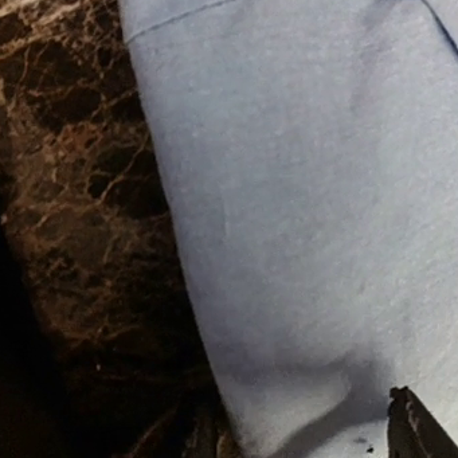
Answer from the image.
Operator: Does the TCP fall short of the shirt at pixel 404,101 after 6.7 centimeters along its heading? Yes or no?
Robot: No.
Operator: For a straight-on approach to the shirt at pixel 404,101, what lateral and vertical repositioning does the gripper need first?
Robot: Right 2.2 centimeters; up 6.1 centimeters.
